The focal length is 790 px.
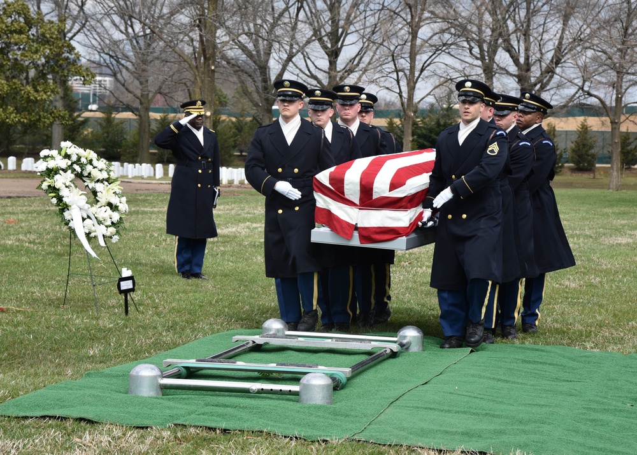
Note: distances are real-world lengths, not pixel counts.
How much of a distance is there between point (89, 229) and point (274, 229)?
1822mm

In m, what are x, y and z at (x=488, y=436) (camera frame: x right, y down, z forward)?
(0.79, 0.98, 3.68)

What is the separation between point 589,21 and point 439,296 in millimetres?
24462

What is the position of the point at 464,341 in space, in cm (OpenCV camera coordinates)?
(114, 89, 614)

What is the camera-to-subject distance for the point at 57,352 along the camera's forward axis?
5770mm

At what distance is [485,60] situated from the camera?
30.0m

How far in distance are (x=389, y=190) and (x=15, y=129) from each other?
38.5 m

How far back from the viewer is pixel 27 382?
475cm

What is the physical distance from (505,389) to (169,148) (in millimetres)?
5828

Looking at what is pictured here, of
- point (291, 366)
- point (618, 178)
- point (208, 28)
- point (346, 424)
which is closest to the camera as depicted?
point (346, 424)

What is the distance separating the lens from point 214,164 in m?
9.56

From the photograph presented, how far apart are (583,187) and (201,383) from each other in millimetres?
31504

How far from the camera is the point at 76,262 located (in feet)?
33.2

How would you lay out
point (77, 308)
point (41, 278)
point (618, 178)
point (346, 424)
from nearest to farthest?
1. point (346, 424)
2. point (77, 308)
3. point (41, 278)
4. point (618, 178)

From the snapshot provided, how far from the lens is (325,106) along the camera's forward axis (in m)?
6.75

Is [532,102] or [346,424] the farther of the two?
[532,102]

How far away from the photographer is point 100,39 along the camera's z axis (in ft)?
118

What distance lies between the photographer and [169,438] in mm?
3693

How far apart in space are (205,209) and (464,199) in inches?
162

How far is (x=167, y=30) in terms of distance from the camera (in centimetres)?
2206

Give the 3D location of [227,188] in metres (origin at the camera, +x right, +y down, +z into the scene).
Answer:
(-3.24, -1.39, 28.00)

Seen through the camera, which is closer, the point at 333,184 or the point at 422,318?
the point at 333,184

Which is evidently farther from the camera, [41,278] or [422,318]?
[41,278]
